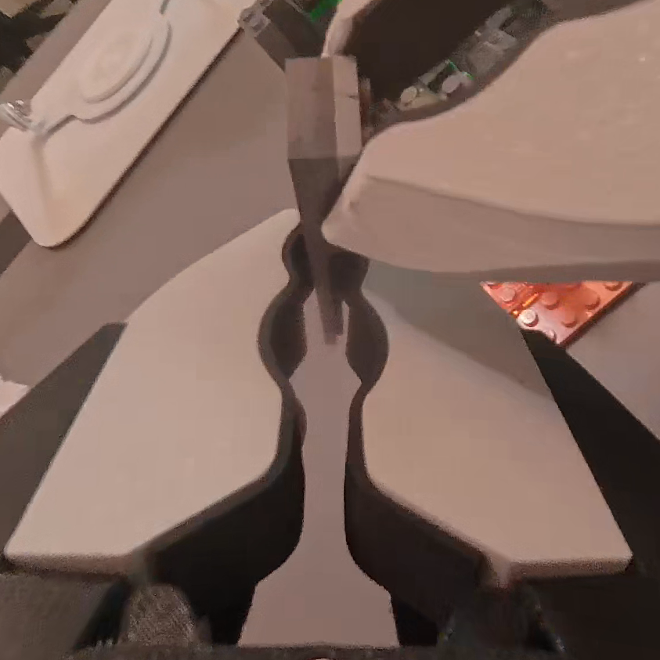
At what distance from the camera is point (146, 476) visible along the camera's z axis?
0.240 feet

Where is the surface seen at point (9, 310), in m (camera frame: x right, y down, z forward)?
(-0.182, -0.014, 0.358)

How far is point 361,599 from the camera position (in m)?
0.19

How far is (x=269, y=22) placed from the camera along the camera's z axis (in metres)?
0.20

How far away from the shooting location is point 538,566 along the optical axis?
0.07 m

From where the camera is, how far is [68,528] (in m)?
0.07

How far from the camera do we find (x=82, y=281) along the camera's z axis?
330 mm

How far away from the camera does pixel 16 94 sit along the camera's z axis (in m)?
0.47

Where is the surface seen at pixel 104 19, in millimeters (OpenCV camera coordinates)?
(-163, -226, 434)

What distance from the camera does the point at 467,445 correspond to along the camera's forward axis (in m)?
0.08

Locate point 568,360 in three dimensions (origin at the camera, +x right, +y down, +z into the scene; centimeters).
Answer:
(3.4, 0.4, 9.0)

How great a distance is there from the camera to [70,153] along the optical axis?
0.38 metres
